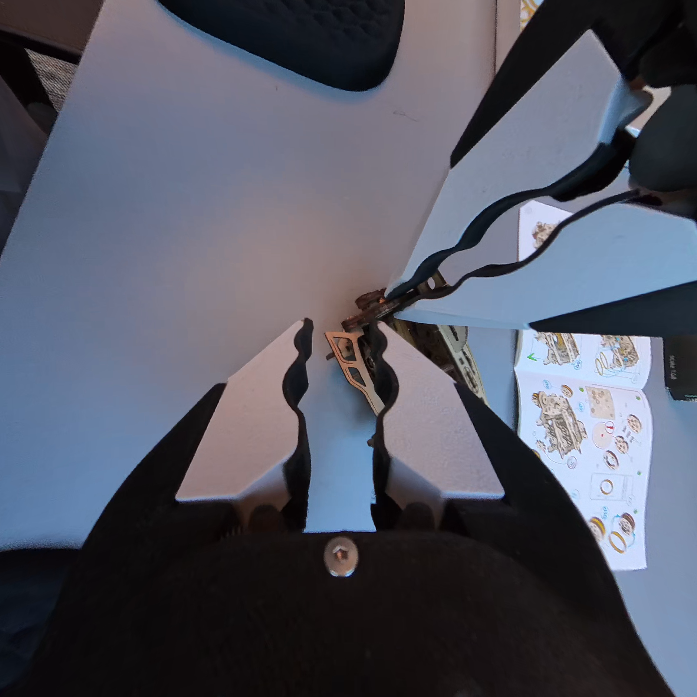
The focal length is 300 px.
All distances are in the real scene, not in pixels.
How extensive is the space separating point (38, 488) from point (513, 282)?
0.799 ft

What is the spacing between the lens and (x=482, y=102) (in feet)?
0.290

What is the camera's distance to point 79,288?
0.561 ft

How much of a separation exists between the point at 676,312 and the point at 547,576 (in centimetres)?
7.1

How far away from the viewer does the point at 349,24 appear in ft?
0.713

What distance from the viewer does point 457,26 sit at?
27.0 cm

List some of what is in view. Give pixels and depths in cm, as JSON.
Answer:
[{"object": "light openwork bracket", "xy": [350, 362], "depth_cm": 15.6}]

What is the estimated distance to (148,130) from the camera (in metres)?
0.191

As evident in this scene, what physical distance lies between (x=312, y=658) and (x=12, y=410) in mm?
208

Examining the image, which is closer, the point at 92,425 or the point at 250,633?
the point at 250,633

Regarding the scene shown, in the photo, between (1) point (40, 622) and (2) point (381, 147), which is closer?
(1) point (40, 622)

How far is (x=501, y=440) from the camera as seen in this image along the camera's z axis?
76 millimetres

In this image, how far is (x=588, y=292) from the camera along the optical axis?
8.5cm

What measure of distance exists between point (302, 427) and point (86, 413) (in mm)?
159

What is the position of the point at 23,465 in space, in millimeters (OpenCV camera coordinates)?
(-170, 62, 155)

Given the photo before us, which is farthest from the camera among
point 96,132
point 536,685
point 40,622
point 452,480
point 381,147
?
point 381,147

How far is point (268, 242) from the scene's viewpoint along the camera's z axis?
8.01 inches

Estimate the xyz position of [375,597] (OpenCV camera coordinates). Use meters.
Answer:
(0.004, 0.038, 0.046)
